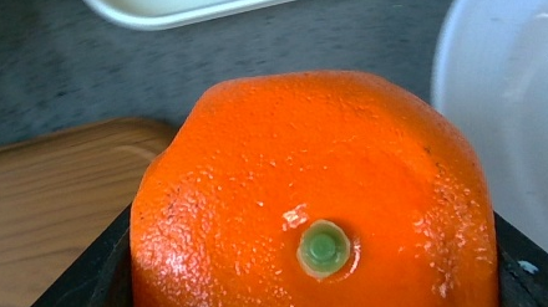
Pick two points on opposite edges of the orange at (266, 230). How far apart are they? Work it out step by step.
Actual size ~ 5.6 cm
Edge pixels: (131, 230), (493, 230)
Size in the image = 493 - 131 = 362 px
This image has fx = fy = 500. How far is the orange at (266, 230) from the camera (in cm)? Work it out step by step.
Depth = focal length * actual size / size in the image = 500 * 5.6 / 362 = 7.7 cm
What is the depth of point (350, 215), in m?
0.074
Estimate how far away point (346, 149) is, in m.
0.077
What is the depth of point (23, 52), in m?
0.204
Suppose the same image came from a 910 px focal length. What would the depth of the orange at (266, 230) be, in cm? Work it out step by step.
Depth = focal length * actual size / size in the image = 910 * 5.6 / 362 = 14.1 cm
